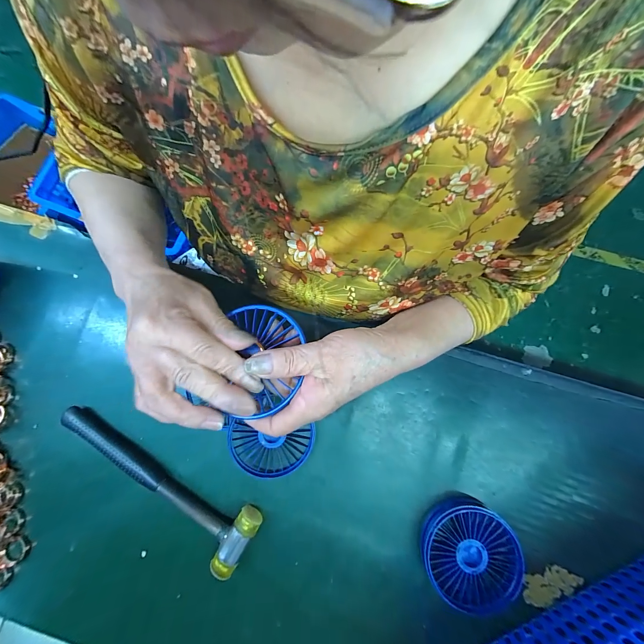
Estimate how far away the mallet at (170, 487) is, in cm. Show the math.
Opposite edges: (74, 405), (236, 568)
Physical size ≈ 24.1 cm
Size in pixels = √((236 − 74)² + (568 − 405)²) = 230 px
Focal length ≈ 280 px
Distance = focal length × physical size / size in pixels = 280 × 24.1 / 230 = 29.3 cm
